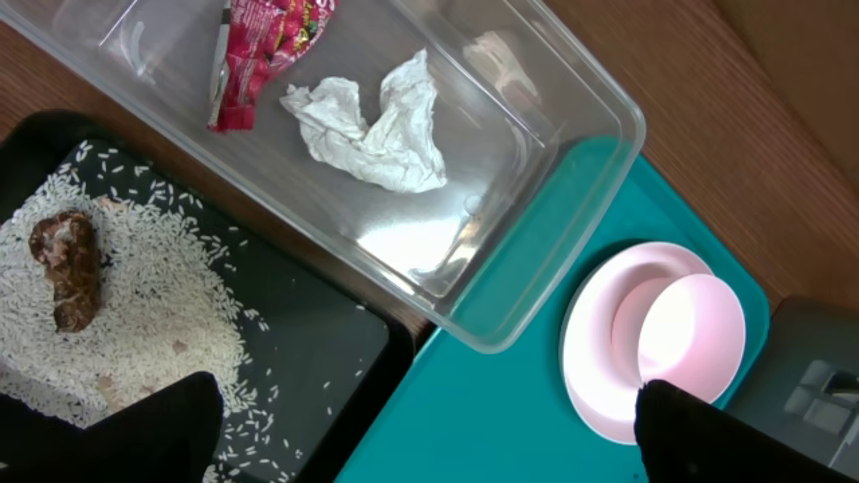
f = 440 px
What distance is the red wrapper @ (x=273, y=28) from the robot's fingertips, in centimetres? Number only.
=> 26.9
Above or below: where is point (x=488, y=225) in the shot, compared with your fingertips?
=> above
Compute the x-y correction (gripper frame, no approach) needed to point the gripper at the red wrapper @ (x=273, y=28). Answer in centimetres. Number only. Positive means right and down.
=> [-10.1, -7.3]
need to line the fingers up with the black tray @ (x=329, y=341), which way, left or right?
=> left
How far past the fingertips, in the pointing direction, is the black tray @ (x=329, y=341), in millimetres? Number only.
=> 191
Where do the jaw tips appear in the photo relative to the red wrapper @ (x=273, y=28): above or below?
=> below
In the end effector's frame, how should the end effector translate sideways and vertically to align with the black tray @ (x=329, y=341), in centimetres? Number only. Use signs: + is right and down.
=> [-7.7, 13.9]
